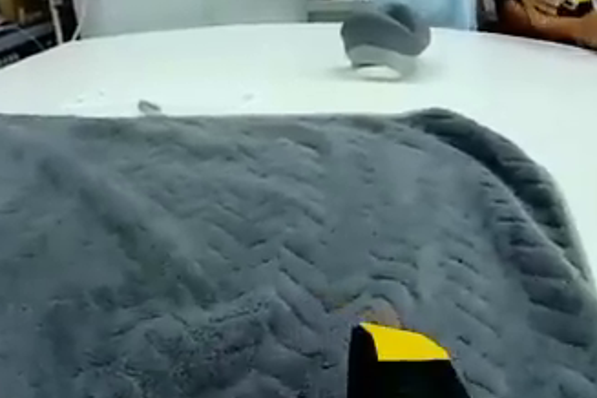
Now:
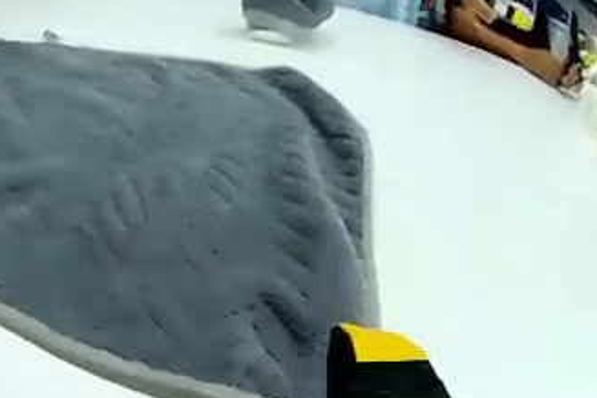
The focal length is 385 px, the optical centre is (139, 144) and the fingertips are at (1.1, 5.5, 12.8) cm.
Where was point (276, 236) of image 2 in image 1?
[540, 321]
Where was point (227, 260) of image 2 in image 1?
[511, 367]
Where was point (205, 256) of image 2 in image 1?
[496, 373]
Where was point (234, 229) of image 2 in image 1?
[500, 326]
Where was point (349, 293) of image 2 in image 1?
out of view
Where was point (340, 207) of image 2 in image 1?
[574, 267]
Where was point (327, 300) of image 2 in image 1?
out of view
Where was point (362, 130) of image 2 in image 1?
[543, 170]
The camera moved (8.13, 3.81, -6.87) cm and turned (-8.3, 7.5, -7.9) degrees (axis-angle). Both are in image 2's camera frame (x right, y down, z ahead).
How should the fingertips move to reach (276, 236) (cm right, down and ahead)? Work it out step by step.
Match in image 1: (540, 321)
Lens distortion: too large to triangulate
Estimated depth ≈ 19.0 cm
Right of the camera ≈ 7.2 cm
Down from the camera ≈ 4.8 cm
From the fingertips = (right, down, depth) − fingertips = (7.2, 4.8, 19.0) − (1.1, 5.5, 12.8) = (6.1, -0.7, 6.2) cm
Between the fingers? no
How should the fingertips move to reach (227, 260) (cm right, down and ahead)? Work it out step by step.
Match in image 1: (511, 367)
Lens distortion: too large to triangulate
Estimated depth ≈ 17.6 cm
Right of the camera ≈ 4.2 cm
Down from the camera ≈ 5.5 cm
From the fingertips = (right, down, depth) − fingertips = (4.2, 5.5, 17.6) − (1.1, 5.5, 12.8) = (3.1, 0.0, 4.8) cm
Between the fingers? no
